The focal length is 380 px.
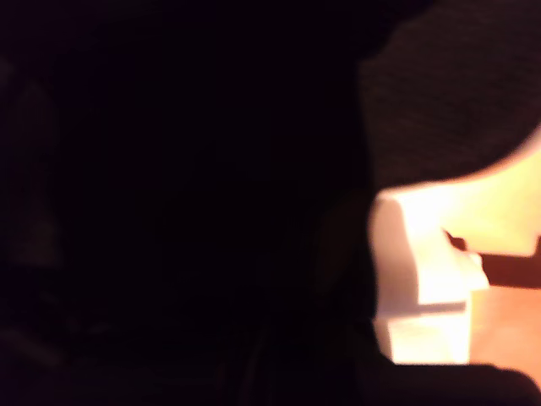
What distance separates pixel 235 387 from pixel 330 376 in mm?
18

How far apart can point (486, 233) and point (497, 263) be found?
0.036 feet

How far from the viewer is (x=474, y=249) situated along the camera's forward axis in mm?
119

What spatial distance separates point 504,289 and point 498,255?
0.041 feet

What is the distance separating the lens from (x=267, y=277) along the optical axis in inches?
4.83

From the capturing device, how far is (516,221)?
115 millimetres

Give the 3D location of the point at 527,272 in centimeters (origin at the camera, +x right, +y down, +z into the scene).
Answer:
(7.8, 2.2, 12.0)

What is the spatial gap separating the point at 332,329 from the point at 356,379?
0.036 metres

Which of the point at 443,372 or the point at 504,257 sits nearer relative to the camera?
the point at 443,372

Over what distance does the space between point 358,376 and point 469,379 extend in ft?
0.051

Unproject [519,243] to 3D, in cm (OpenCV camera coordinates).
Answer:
(7.4, 1.2, 11.7)

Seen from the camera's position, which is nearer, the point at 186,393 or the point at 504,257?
the point at 186,393

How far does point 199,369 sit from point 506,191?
10.0 centimetres

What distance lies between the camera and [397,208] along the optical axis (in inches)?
4.56

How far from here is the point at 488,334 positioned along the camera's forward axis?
0.419ft

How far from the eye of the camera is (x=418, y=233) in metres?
0.117

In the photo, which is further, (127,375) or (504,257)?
(504,257)

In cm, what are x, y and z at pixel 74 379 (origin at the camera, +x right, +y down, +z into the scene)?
(-2.8, 2.5, 5.5)

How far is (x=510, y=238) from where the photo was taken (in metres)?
0.117

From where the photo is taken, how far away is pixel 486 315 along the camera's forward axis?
0.413 ft

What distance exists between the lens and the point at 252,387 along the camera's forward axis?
8.0 cm
